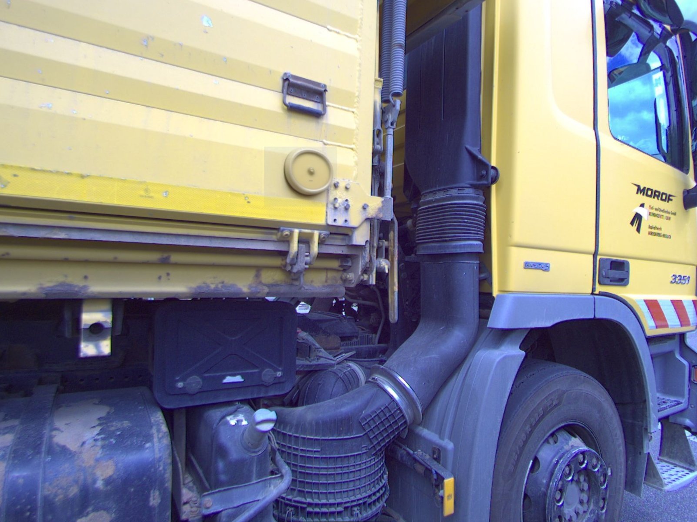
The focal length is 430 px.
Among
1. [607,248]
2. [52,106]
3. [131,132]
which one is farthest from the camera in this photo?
[607,248]

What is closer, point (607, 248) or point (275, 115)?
point (275, 115)

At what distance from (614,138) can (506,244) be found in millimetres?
857

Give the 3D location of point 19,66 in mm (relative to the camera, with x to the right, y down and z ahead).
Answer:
(-807, -458, 1047)

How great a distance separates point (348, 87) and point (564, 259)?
3.91 ft

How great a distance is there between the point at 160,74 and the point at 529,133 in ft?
4.43

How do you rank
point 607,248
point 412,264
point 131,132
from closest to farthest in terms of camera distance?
point 131,132
point 412,264
point 607,248

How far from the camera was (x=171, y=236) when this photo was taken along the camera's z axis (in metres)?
1.09

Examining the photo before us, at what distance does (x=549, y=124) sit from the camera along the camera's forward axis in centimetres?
175

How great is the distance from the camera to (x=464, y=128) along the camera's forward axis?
1698 millimetres

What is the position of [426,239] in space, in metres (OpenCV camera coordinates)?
(0.32, -0.09, 1.75)

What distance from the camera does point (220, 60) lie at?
1.09 m

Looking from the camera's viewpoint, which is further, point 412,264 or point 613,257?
point 613,257

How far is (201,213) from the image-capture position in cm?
134

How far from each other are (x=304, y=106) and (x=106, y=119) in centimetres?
57

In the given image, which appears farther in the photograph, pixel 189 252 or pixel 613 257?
pixel 613 257

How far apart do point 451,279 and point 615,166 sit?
1.07 metres

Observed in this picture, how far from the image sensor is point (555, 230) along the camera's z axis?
62.8 inches

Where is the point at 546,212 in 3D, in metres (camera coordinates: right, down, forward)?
(0.81, -0.19, 1.76)

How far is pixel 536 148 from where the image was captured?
1682mm

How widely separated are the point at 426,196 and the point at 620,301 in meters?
1.14

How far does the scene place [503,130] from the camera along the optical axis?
1612 mm

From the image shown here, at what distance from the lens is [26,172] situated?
1.06 m
